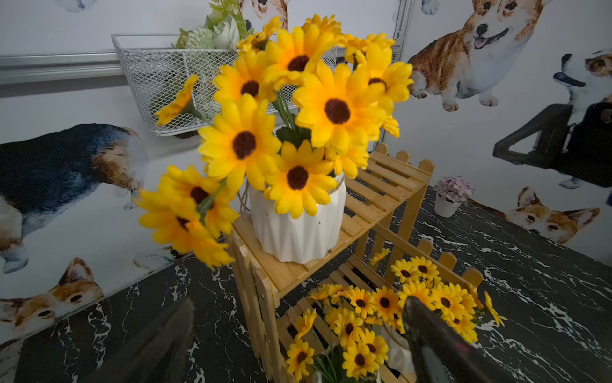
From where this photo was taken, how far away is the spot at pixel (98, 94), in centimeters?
35.3
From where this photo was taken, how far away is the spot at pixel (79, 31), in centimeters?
31.2
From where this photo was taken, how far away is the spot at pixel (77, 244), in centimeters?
41.2
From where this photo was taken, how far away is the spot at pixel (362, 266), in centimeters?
49.7
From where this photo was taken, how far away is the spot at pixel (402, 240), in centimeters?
39.4
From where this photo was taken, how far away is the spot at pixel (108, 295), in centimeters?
48.3
